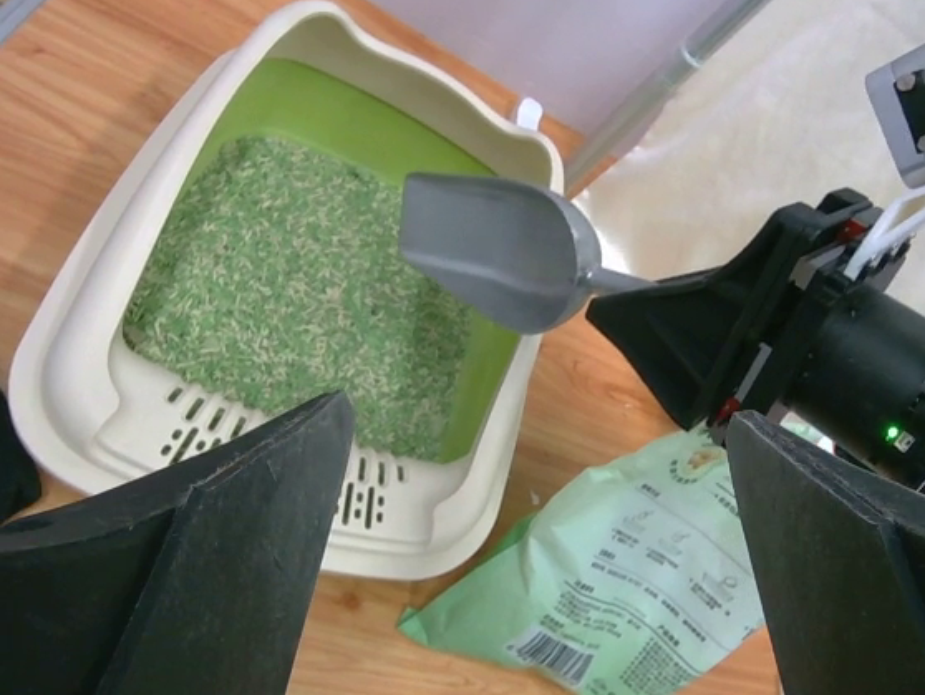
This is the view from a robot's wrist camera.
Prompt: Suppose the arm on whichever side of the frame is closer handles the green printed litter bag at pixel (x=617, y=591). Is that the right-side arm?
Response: Yes

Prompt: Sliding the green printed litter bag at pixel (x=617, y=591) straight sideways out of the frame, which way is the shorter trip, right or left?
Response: Right

